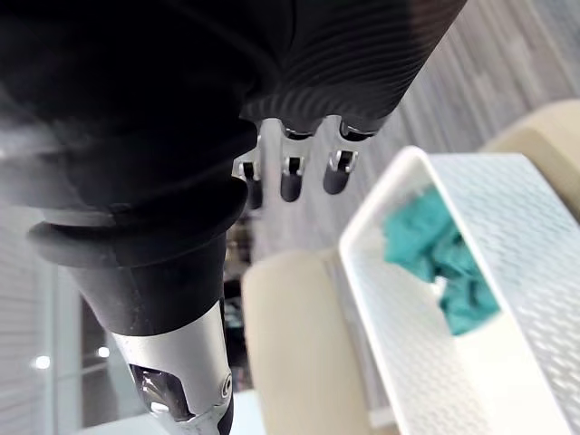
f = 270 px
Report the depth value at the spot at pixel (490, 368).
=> 379 millimeters
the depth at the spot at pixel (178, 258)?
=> 67 millimeters
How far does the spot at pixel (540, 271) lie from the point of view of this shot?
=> 234 millimeters
